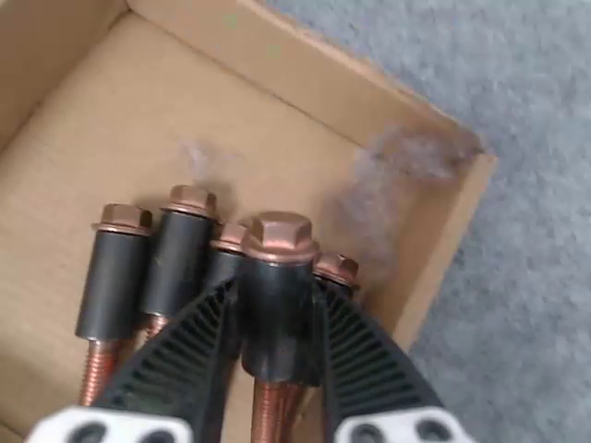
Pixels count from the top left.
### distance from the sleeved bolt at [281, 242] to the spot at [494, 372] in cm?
10.5 cm

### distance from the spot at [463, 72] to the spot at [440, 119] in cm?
5.9 cm

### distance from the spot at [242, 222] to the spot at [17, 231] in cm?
8.4 cm

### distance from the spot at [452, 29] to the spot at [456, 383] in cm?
15.5 cm

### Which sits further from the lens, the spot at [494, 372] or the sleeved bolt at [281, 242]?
The spot at [494, 372]

